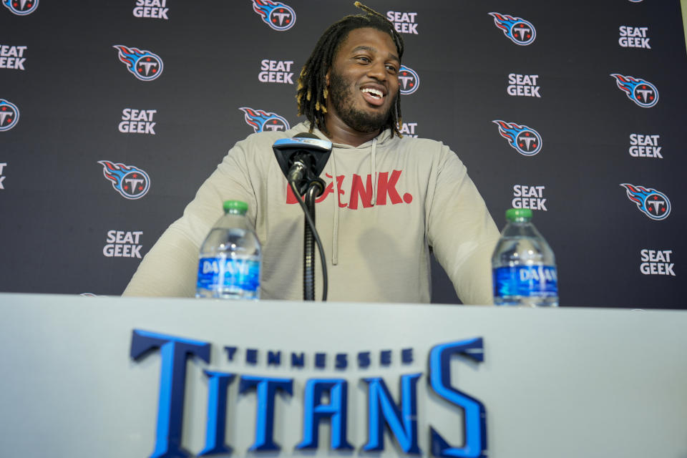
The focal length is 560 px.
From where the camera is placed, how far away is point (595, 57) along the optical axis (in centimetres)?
293

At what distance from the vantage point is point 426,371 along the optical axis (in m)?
0.56

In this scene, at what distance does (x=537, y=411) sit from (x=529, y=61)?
265 cm

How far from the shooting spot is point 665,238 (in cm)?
273

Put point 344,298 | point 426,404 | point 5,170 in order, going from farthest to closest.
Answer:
point 5,170, point 344,298, point 426,404

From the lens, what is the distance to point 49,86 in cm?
264

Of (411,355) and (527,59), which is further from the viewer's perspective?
(527,59)

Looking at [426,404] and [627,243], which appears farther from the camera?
[627,243]

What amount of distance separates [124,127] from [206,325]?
232cm

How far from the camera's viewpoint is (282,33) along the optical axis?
2.81 meters

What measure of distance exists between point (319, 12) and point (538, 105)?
120 centimetres

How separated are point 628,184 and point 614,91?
50 centimetres

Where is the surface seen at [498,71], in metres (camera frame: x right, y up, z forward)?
(0.79, 0.80, 2.86)

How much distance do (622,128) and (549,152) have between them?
0.41 meters

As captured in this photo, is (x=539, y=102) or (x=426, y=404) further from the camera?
(x=539, y=102)

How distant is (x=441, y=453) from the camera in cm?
55

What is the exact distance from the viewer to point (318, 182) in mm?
802

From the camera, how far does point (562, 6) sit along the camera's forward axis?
9.77 ft

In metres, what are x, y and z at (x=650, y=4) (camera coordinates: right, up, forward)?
(1.65, 1.20, 3.03)

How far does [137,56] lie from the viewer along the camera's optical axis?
272 centimetres

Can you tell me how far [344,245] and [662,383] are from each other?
0.85 meters

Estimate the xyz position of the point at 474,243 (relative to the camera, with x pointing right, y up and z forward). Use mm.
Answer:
(261, -29, 1119)

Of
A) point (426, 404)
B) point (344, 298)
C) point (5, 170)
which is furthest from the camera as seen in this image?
point (5, 170)
